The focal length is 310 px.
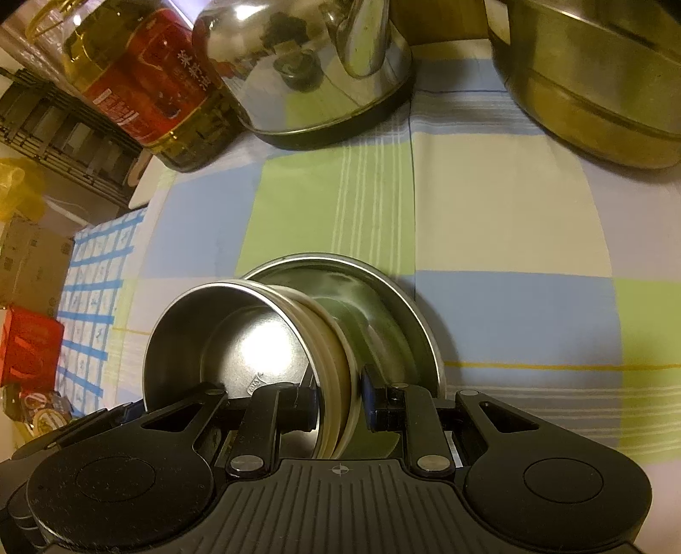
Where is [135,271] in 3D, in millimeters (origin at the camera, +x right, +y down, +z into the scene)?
(-285, -33, 382)

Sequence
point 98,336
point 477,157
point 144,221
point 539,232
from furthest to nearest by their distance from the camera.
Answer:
point 98,336 → point 144,221 → point 477,157 → point 539,232

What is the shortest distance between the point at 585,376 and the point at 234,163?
43.9 cm

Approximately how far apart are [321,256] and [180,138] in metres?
0.275

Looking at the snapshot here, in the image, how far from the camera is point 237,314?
0.168 meters

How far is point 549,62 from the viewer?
0.508 feet

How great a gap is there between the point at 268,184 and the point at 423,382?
266 millimetres

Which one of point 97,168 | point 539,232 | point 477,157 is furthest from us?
point 97,168

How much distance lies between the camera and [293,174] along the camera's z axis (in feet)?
1.089

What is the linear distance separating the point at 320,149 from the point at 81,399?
112.9 cm

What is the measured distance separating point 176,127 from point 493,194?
0.369 m

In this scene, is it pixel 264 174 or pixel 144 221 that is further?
pixel 144 221

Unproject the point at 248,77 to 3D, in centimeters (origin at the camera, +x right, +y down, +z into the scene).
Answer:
(-9.0, -21.8, 25.5)

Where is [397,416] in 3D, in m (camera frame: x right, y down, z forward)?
(0.018, 0.037, 0.091)

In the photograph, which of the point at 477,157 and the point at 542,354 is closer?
the point at 542,354

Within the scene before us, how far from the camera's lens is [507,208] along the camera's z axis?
234 mm

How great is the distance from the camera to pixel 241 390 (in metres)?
0.166

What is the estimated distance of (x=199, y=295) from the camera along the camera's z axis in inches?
5.67

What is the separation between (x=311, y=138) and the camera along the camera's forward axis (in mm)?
313

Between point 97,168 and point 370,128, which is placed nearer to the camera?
point 370,128

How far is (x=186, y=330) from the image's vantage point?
157 mm

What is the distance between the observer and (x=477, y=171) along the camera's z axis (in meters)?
0.254

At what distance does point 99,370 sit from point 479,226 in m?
1.078
